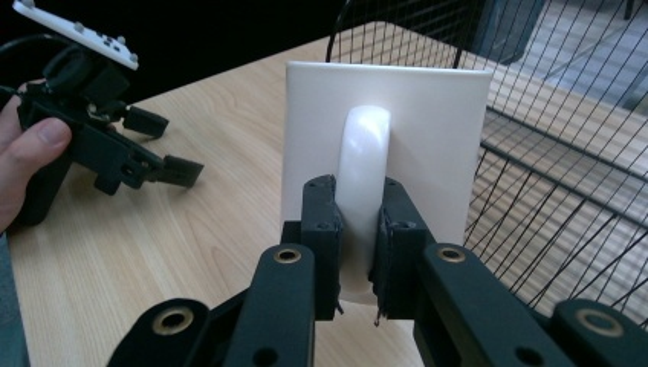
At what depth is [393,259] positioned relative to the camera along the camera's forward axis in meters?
0.07

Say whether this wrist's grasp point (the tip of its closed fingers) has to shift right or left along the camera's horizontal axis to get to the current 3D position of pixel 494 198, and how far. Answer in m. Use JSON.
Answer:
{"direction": "right", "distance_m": 0.143}

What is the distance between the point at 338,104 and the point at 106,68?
0.22 metres

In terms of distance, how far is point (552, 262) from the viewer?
24.8 cm

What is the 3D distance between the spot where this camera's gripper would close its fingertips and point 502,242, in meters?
0.20

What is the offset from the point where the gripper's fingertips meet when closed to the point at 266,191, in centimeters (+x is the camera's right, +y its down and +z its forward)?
(-6.1, 0.2, 19.5)

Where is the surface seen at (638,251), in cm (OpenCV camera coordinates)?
(24.1, 5.2, 25.3)

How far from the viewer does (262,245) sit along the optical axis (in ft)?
0.87

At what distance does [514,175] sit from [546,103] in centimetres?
15.9

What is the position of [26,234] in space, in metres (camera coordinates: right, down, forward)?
(-0.250, 0.043, 0.278)

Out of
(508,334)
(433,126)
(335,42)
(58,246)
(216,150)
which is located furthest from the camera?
(335,42)

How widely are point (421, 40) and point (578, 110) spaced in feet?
0.86

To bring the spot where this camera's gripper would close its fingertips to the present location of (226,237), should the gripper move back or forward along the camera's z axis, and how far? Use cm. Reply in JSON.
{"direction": "forward", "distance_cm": 15.9}

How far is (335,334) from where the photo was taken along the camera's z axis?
21.6 cm

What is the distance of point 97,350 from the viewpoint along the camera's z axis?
0.21 meters

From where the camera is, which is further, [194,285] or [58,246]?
[58,246]

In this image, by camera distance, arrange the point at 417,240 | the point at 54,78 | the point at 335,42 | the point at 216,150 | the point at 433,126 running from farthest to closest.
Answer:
1. the point at 335,42
2. the point at 216,150
3. the point at 54,78
4. the point at 433,126
5. the point at 417,240

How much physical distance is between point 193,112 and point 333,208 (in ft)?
1.22

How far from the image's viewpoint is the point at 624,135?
35.6 cm

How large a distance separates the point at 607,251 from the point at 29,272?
44.3 centimetres

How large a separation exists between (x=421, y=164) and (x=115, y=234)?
0.889 ft

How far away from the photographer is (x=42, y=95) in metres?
0.23

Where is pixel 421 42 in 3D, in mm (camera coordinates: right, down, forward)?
(161, -233, 547)

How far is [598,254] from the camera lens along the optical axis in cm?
25.2

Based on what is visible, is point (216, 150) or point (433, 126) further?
point (216, 150)

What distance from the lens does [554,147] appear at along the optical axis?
345mm

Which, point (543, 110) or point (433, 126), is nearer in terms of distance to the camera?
point (433, 126)
